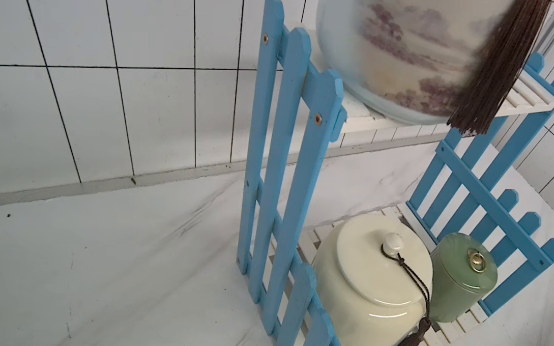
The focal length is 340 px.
**I want to know how far the spot at [511, 237] is from the camera. Round it. Write numbers in words.**
Thirty-six centimetres.

**what depth is the spot at [13, 21] at
Round it. Write numbers in words.**
Thirty-eight centimetres.

**Distance of the spot at [221, 72] from the lens? Round it. Write numbers in words.**
Forty-seven centimetres.

**Based on this photo, what's the distance between the spot at [511, 237] and the spot at [3, 300]? Round it. Write numbers in words.**
Fifty-three centimetres.

**the spot at [3, 300] or the spot at [58, 194] nearer to camera**
The spot at [3, 300].

**depth from camera for the spot at [228, 173]
Round it. Write numbers in words.**
Fifty-three centimetres.

**Would you say the spot at [321, 3] lies more than 42 centimetres from where the camera is? Write 1 for yes and 0 for no.**
0

